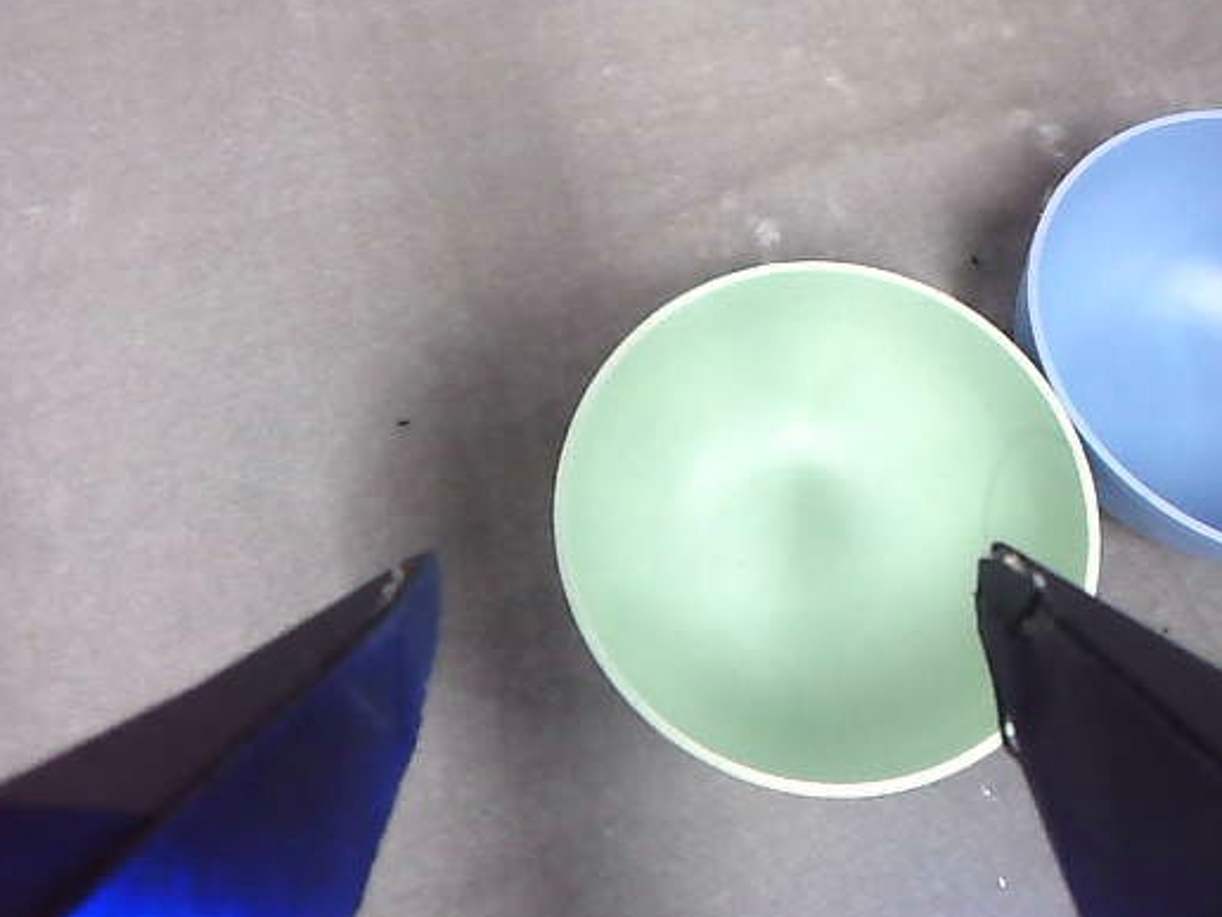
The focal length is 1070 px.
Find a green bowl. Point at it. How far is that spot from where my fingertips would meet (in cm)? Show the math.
Where the fingertips would meet: pixel (711, 583), depth ≈ 13.3 cm
Green bowl: pixel (825, 520), depth ≈ 36.4 cm
Ahead = object depth - fingertip depth = 36.4 - 13.3 = 23.1 cm
Right of the fingertips ≈ 3.9 cm
Down from the fingertips ≈ 2.5 cm
Distance = √(ahead² + right² + down²) = √(23.1² + 3.9² + 2.5²) = 23.6 cm
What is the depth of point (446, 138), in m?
0.434
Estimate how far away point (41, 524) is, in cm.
36.7
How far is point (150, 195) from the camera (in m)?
0.419
